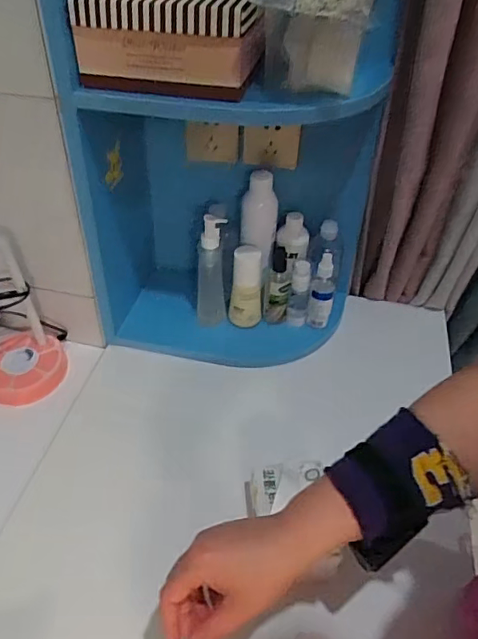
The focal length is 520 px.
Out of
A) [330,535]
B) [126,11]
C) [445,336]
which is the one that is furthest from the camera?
[445,336]

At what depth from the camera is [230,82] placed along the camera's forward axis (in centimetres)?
56.2

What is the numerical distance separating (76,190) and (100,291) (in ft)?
0.53

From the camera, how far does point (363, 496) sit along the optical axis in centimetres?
45.5

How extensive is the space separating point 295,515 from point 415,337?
58.1cm

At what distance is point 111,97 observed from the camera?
577 millimetres

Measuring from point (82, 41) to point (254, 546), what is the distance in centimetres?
53.7

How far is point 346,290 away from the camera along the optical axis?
0.95 m

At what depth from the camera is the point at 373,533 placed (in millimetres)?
446

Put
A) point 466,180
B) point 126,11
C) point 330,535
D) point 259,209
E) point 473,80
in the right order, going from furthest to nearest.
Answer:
point 259,209 → point 466,180 → point 473,80 → point 126,11 → point 330,535

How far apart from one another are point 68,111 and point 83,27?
10.5 centimetres

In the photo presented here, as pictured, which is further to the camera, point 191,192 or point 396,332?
point 396,332

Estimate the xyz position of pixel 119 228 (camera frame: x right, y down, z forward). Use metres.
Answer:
(-0.194, -0.148, 0.837)

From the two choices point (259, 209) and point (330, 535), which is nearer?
point (330, 535)

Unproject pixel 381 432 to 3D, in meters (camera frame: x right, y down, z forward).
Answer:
(0.124, 0.098, 0.470)

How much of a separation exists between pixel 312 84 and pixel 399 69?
0.12 metres

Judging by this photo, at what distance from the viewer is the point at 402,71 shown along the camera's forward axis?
625mm

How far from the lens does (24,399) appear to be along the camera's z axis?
2.520 ft

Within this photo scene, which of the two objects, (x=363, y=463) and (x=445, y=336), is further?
(x=445, y=336)

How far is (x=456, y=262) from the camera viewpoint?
827mm

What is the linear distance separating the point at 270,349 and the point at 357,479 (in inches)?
16.00

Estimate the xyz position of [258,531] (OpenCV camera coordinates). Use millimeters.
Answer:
(16, 179, 456)

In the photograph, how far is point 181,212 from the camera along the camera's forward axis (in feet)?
2.80
